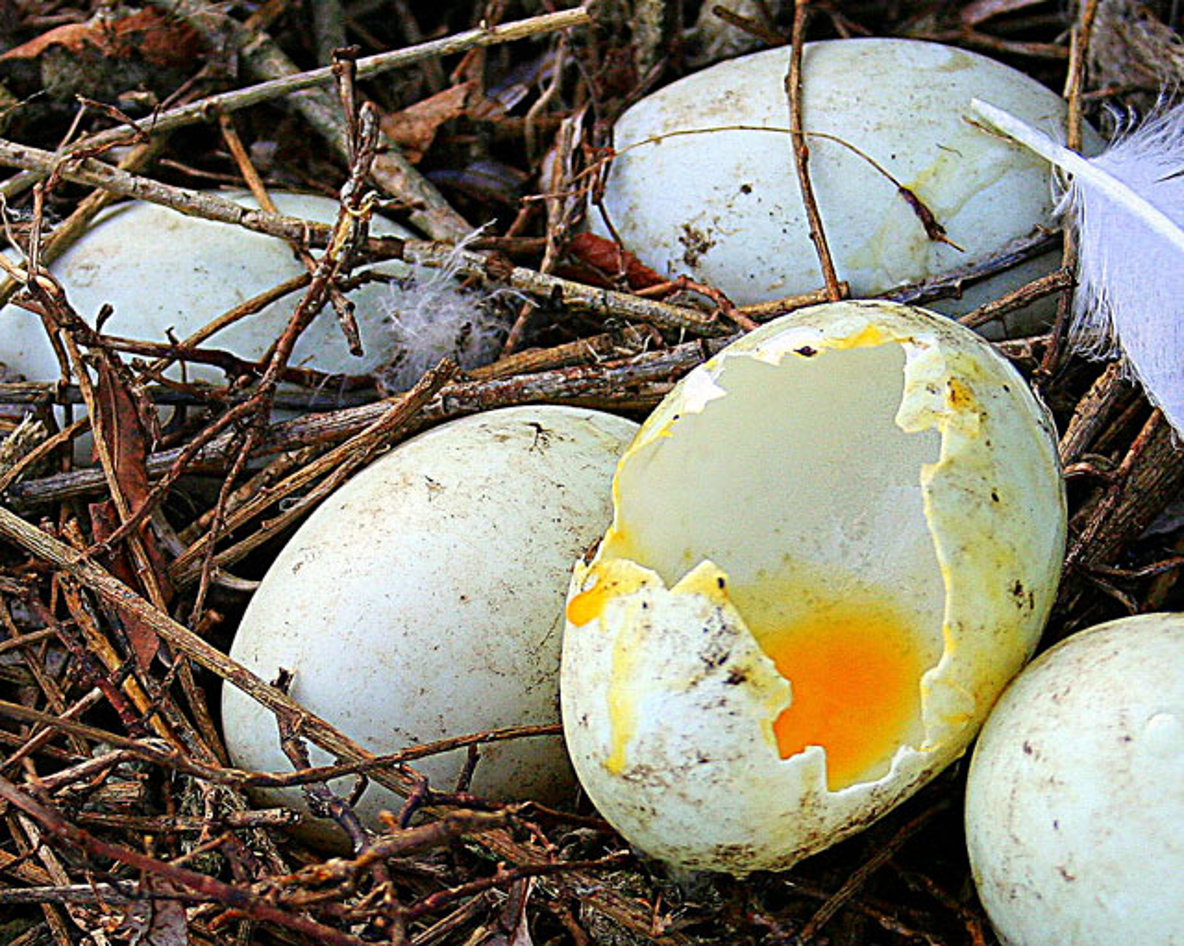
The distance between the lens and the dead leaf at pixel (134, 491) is 282 mm.
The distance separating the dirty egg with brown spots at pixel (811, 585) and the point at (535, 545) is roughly 36 mm.
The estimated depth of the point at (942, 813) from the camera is 250 mm.
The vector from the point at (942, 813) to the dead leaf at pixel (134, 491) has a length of 119 mm.
